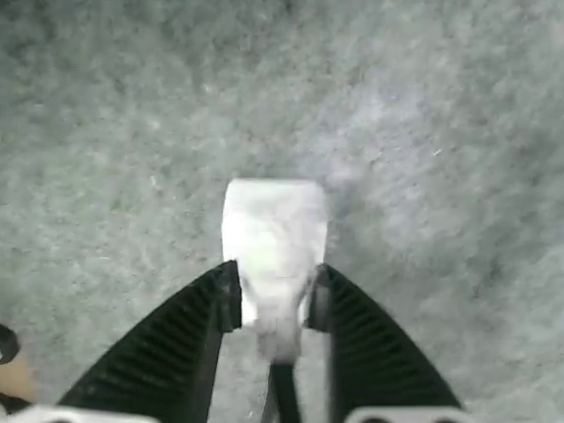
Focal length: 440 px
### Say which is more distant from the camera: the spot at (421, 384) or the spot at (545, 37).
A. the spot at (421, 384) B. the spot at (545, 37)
B.

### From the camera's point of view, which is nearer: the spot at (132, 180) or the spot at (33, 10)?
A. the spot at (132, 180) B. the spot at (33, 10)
B.

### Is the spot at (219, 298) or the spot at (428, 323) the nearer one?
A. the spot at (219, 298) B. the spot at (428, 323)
A.

